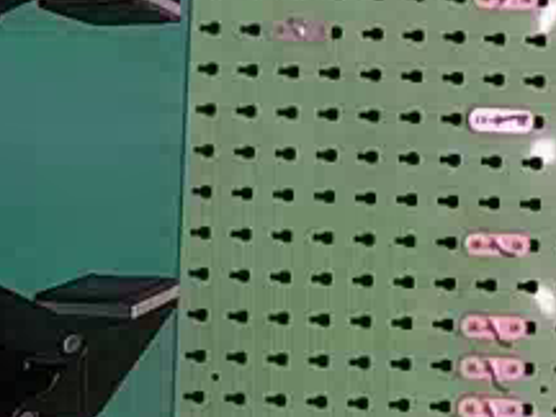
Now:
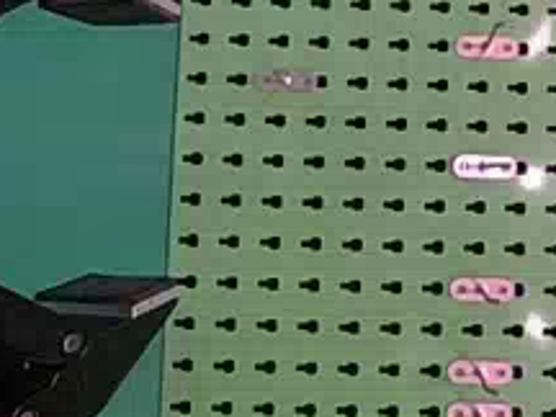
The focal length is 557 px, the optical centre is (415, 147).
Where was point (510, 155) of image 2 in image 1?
[528, 109]
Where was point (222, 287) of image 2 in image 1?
[236, 238]
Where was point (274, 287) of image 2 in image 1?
[287, 238]
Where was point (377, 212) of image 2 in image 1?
[391, 165]
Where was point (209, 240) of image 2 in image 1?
[223, 192]
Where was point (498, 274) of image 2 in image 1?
[513, 229]
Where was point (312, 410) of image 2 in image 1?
[325, 361]
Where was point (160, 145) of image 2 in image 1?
[174, 95]
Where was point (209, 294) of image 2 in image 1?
[223, 246]
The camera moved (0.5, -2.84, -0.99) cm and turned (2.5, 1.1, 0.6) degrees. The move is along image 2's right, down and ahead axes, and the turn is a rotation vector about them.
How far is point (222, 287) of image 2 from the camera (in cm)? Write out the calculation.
In image 1: (236, 238)
Lens distortion: small
With the camera's turn undone = (236, 238) rotated by (-2.5, -1.1, -0.6) degrees = (224, 266)
Shift in y = 266 - 287 = -21 px
Pixels from centre = 266 - 147 = 119 px
Depth = (focal length * move down - pixels from centre * move ahead) / shift = (557 * (-2.84) - 119 * (-0.99)) / (-21) = (-1581.88 - (-117.81)) / (-21) = -1464.07 / (-21) = 69.7 cm
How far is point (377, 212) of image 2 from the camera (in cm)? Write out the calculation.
In image 1: (391, 165)
Lens distortion: small
With the camera's turn undone = (391, 165) rotated by (-2.5, -1.1, -0.6) degrees = (381, 190)
Shift in y = 190 - 212 = -22 px
Pixels from centre = 190 - 147 = 43 px
Depth = (focal length * move down - pixels from centre * move ahead) / shift = (557 * (-2.84) - 43 * (-0.99)) / (-22) = (-1581.88 - (-42.57)) / (-22) = -1539.31 / (-22) = 70.0 cm
